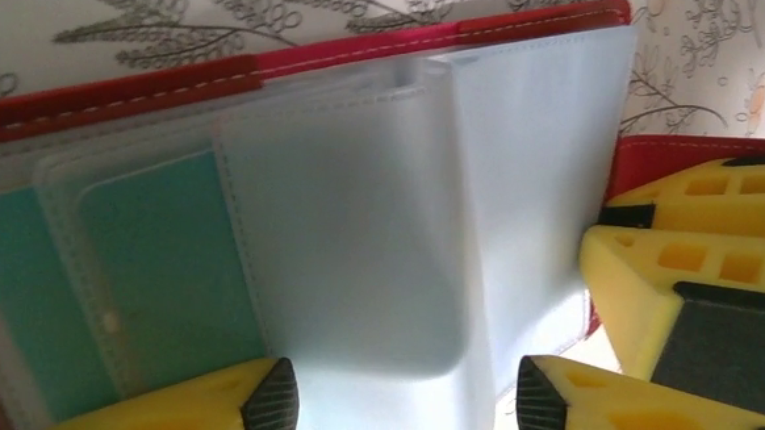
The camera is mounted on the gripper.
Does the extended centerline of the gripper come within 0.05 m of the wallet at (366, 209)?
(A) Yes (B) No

(A)

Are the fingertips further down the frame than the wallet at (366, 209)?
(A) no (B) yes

(B)

